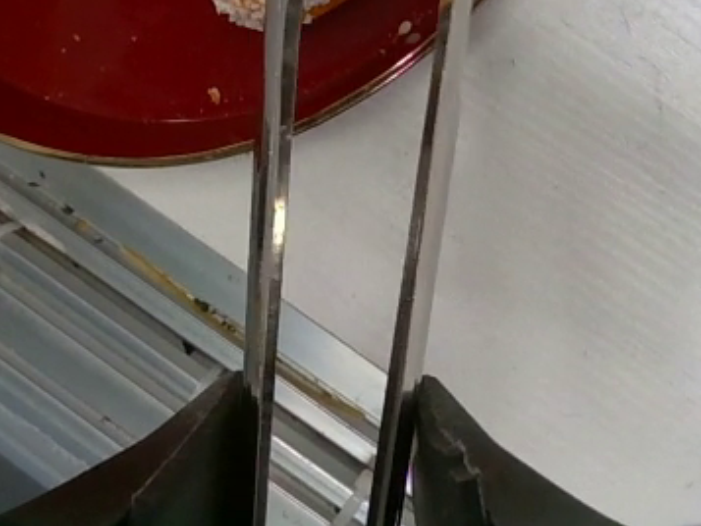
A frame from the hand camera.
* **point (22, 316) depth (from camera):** 305 millimeters
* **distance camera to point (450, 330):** 245 millimeters
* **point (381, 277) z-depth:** 247 millimeters
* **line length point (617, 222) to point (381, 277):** 74 millimeters
